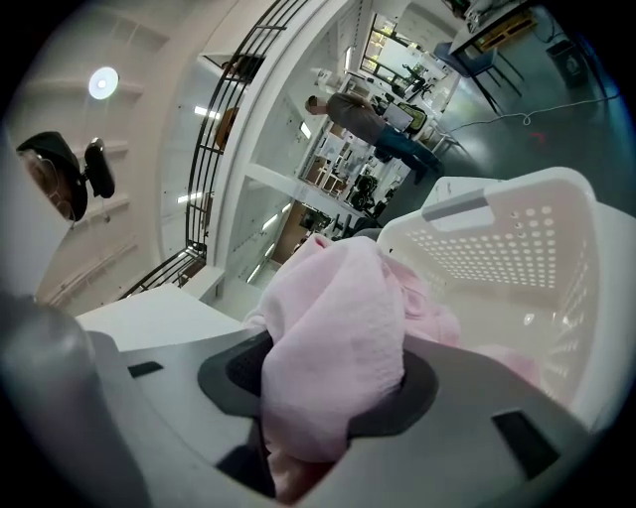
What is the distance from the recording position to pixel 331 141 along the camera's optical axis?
204.6cm

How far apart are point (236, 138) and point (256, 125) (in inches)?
15.60

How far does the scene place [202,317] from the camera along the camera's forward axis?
1093 mm

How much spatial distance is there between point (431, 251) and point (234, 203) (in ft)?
10.088

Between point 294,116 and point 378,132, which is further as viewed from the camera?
point 294,116

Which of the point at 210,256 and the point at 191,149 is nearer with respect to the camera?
the point at 210,256

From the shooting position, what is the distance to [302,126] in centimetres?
320.8

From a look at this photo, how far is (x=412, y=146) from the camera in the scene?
1.311m

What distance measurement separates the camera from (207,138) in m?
2.120

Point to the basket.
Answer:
(516, 259)

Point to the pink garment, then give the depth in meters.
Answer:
(333, 347), 0.069 meters

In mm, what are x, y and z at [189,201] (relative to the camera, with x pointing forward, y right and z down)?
(2777, -2934, -1181)

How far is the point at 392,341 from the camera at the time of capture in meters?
0.068

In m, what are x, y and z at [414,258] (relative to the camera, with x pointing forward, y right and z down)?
(0.261, 0.191, 0.011)

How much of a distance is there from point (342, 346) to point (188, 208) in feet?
14.026

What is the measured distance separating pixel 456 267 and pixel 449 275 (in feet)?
0.147

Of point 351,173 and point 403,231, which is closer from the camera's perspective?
point 403,231

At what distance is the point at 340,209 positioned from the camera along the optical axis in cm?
240.8

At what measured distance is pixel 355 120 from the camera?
1.248 meters
